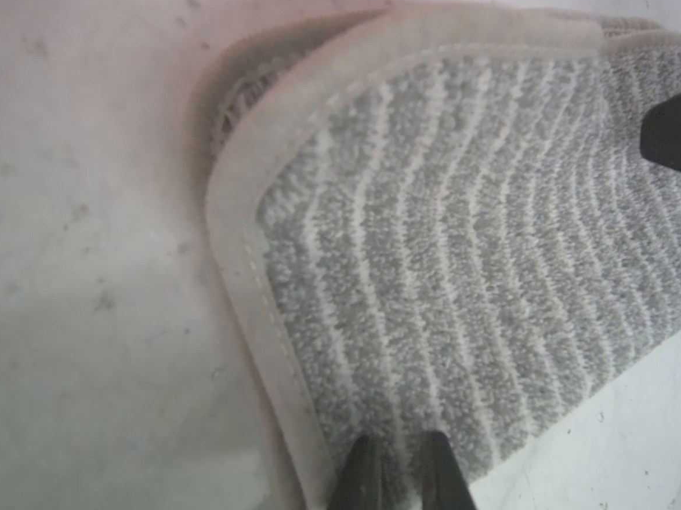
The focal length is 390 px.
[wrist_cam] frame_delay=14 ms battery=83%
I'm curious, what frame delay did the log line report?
The log line reported a frame delay of 14 ms.
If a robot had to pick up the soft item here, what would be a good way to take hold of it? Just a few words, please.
Pinch a bound edge gently.
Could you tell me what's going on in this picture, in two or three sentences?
A folded, striped grey and white cloth with a pale beige border lies on a whitish surface marked with small dark specks. Dark parts that look like gripper fingers poke in at the bottom and right edges. The view is close up and a little blurry.
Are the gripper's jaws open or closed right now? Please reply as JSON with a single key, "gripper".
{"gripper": "open"}
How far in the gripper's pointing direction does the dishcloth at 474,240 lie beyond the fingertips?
Measured along the approach axis, the fingertips are short of the dishcloth at 474,240 by 2.8cm.
